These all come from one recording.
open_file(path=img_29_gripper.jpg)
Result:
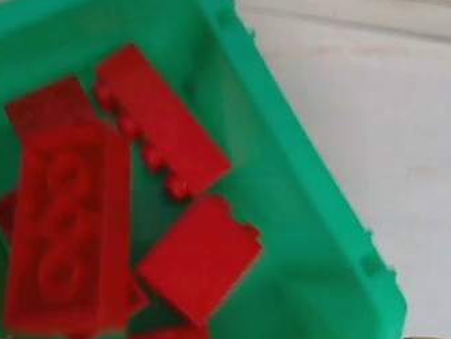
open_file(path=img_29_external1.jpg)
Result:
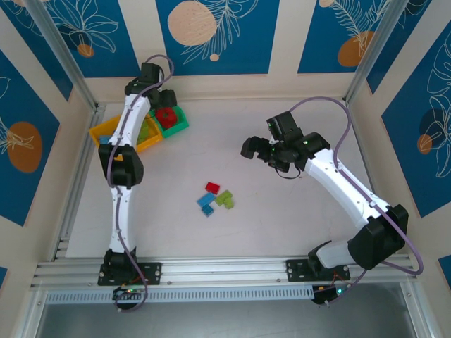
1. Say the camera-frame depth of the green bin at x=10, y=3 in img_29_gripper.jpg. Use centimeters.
15.6
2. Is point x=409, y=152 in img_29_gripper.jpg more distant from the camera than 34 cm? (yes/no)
no
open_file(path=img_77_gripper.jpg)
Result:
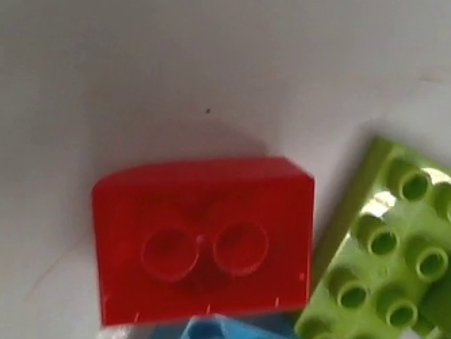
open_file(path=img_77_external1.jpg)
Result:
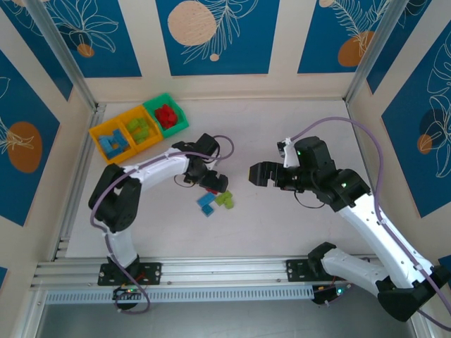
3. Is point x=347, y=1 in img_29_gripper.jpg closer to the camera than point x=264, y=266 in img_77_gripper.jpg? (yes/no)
no
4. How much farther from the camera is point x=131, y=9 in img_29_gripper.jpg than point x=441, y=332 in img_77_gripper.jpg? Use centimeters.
3.9
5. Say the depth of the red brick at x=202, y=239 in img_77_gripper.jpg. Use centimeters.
11.6
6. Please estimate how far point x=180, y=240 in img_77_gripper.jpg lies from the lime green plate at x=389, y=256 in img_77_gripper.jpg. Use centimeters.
6.0
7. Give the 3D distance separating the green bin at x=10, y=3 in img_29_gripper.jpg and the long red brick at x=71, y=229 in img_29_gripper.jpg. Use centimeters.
7.1
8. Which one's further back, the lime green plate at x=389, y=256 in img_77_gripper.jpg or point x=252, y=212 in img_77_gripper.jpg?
lime green plate at x=389, y=256 in img_77_gripper.jpg
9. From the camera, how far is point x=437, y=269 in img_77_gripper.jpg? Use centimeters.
14.2
